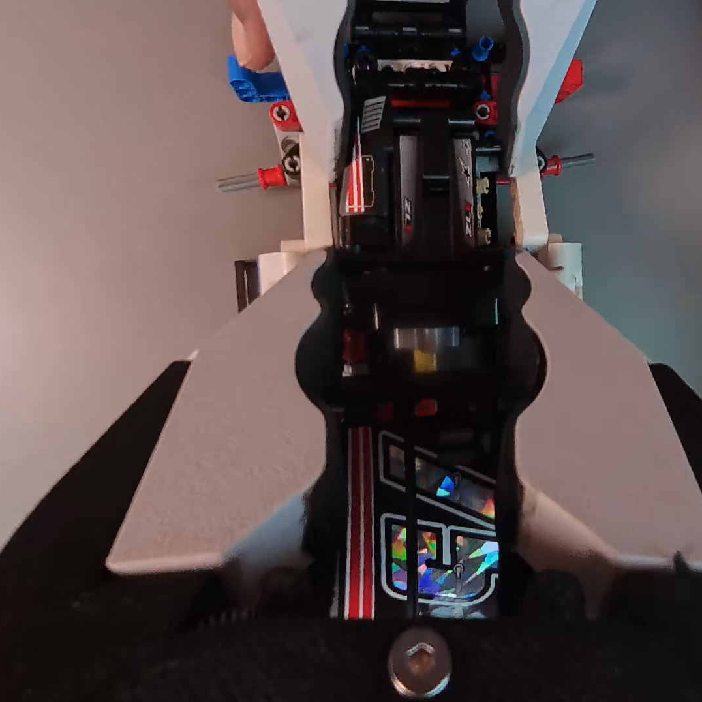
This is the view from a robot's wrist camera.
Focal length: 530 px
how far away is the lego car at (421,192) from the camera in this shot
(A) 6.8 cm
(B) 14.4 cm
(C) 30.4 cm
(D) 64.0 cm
B
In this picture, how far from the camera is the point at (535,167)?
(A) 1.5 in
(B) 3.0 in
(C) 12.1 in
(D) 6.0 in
D
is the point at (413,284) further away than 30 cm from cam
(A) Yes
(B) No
B
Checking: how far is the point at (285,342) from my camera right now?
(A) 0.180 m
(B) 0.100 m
B
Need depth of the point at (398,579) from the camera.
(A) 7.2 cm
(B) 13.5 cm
B
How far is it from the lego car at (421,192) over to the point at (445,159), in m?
0.011 m
